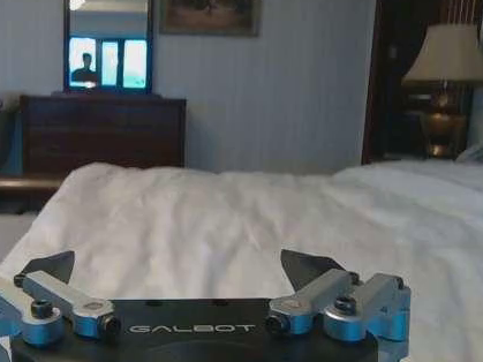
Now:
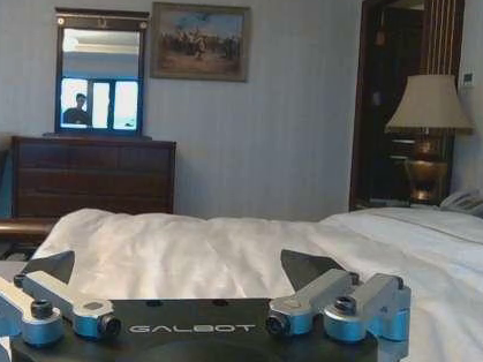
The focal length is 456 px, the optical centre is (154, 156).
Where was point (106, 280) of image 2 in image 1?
[117, 230]
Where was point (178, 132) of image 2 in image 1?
[188, 88]
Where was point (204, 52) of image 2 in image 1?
[214, 6]
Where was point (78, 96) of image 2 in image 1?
[85, 56]
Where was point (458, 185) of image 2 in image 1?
[475, 138]
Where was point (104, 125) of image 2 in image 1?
[113, 83]
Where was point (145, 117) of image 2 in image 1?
[155, 74]
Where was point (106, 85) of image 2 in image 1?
[115, 44]
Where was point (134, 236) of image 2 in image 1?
[144, 189]
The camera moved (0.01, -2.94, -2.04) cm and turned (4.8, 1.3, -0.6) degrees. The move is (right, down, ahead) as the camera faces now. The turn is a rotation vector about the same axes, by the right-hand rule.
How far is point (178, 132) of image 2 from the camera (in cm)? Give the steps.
Same point in image 1: (188, 88)
Lens distortion: small
With the camera's turn undone = (188, 88) rotated by (-4.8, -1.3, 0.6) degrees = (178, 127)
Disparity in y = 127 - 132 = -5 px, too small to triangulate
Depth ≈ 376.9 cm
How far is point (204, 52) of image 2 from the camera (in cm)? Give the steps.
Same point in image 1: (214, 6)
Lens distortion: small
With the camera's turn undone = (214, 6) rotated by (-4.8, -1.3, 0.6) degrees = (204, 48)
Disparity in y = 48 - 52 = -4 px, too small to triangulate
Depth ≈ 374.5 cm
